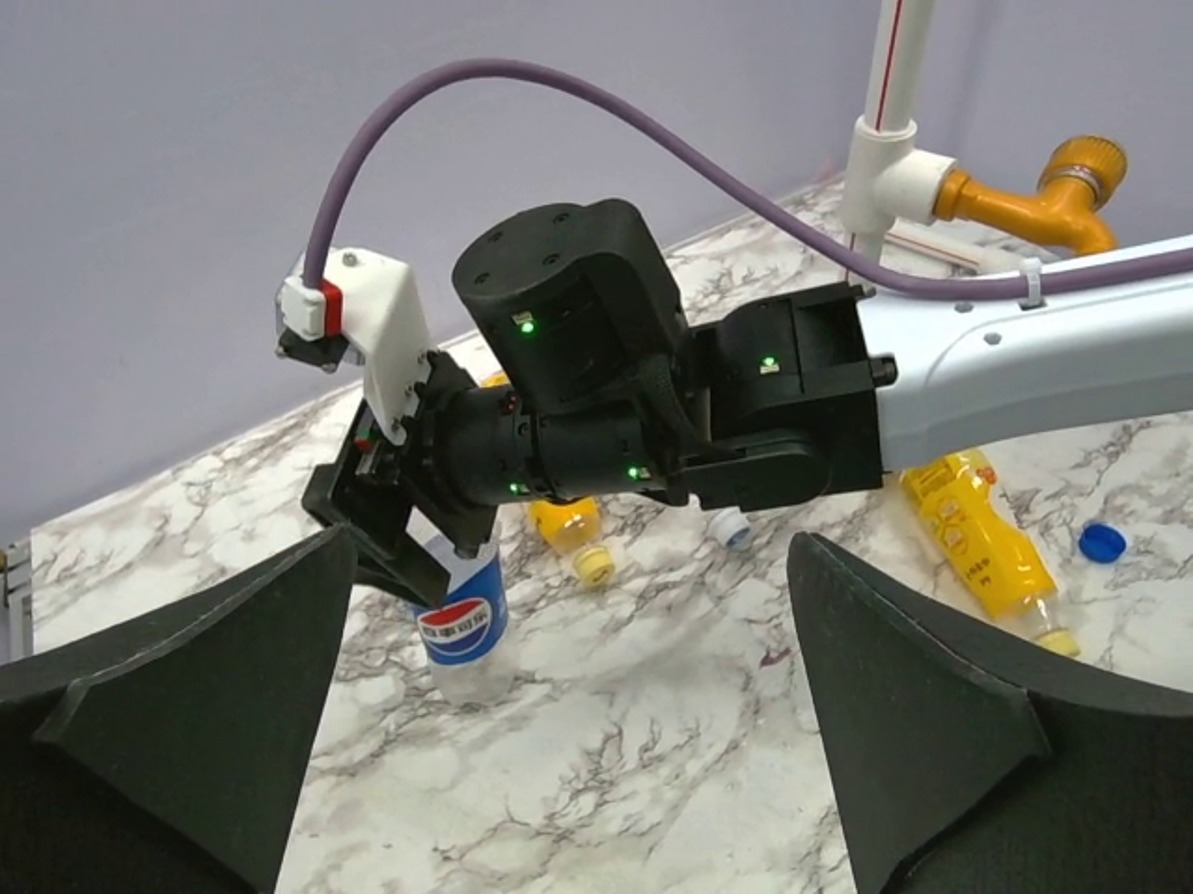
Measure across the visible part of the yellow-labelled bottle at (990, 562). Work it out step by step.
True size ≈ 5.4 cm
Edges: (962, 578), (1029, 542)
Size in the image = √((1029 − 962)² + (578 − 542)²) = 76 px
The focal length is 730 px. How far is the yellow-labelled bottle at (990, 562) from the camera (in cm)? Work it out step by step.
Depth = focal length × true size / size in the image = 730 × 5.4 / 76 = 51.9 cm
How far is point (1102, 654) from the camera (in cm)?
52.6
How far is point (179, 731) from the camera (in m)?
0.085
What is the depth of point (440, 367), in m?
0.346
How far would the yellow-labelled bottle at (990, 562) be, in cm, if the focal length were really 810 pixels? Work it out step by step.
Depth = focal length × true size / size in the image = 810 × 5.4 / 76 = 57.6 cm
